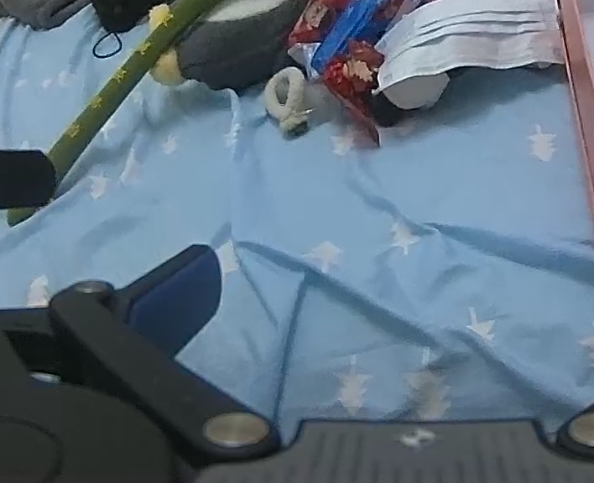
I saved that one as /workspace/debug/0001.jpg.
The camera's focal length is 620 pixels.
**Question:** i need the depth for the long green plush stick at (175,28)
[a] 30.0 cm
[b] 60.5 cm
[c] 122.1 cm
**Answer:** b

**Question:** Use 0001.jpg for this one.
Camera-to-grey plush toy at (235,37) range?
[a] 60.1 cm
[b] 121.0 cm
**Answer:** a

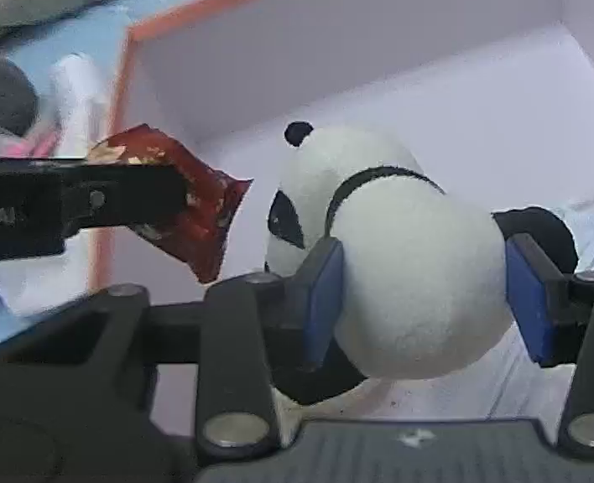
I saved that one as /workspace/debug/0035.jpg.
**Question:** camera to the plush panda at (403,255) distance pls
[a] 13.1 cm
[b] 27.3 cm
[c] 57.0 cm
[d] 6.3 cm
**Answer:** a

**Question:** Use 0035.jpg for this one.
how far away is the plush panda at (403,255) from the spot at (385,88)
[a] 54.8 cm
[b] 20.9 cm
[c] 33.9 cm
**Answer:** c

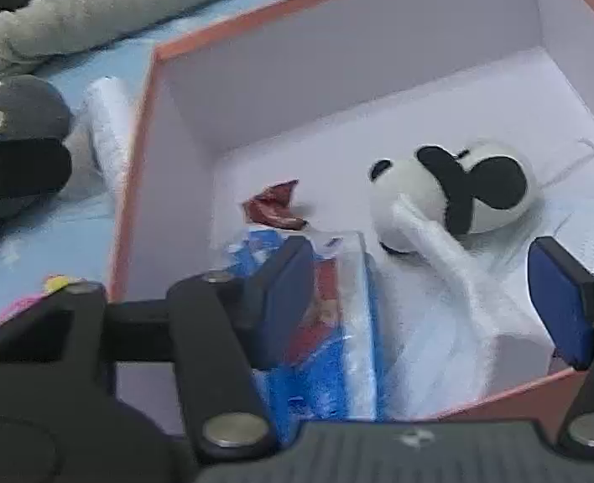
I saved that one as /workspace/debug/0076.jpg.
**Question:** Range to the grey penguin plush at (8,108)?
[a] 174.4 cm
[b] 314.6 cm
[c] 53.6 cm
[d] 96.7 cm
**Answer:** c

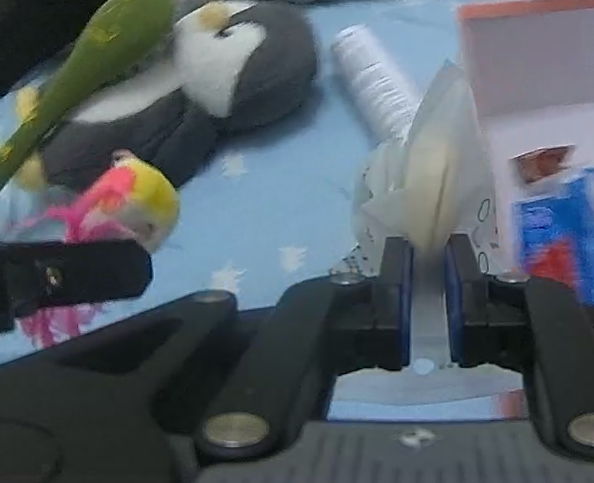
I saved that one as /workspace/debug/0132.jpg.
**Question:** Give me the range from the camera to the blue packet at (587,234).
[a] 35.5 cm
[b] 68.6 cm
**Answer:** a

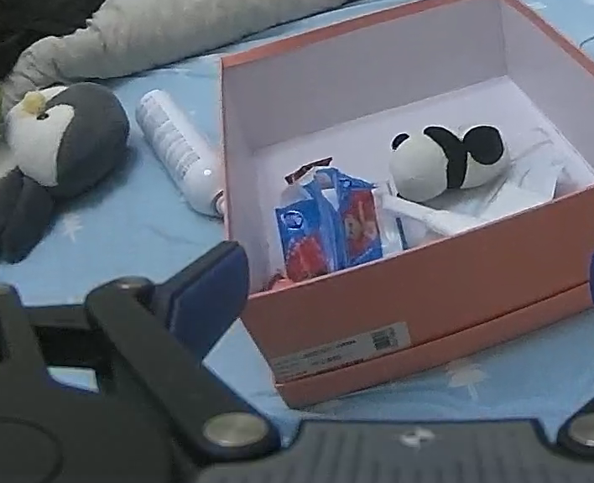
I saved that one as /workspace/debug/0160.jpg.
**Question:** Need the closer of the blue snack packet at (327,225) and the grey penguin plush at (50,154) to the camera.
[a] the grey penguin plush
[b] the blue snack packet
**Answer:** b

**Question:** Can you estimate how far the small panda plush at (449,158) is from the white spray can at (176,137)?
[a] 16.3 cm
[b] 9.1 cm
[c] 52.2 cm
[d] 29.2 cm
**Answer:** d

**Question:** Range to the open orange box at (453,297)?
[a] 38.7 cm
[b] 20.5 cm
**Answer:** a

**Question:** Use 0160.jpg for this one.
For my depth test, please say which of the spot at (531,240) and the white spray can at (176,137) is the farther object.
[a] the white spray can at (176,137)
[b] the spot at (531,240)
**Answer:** a

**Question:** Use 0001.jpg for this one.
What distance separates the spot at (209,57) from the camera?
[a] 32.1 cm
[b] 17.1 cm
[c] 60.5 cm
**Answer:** c

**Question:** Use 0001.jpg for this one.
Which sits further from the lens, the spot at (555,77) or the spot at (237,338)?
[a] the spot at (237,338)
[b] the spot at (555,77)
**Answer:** b

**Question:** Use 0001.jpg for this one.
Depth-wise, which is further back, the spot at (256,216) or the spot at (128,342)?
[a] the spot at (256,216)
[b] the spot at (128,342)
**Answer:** a

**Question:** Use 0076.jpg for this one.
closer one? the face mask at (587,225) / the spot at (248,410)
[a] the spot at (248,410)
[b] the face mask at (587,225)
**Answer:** a

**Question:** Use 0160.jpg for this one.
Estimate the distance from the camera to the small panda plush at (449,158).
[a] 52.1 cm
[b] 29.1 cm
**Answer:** a

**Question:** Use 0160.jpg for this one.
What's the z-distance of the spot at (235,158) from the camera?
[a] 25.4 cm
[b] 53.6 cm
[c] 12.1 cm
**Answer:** b

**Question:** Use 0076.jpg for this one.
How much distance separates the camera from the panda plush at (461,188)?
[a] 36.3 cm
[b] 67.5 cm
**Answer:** a

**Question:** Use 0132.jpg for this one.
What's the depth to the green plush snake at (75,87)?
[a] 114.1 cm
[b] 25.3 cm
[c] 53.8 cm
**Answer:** c

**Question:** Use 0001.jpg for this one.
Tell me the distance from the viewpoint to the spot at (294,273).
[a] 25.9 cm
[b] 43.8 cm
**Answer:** b

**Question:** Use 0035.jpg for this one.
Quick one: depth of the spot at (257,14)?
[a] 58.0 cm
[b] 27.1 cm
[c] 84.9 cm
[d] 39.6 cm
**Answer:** d

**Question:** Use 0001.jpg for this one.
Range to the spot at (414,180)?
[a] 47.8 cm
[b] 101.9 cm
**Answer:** a

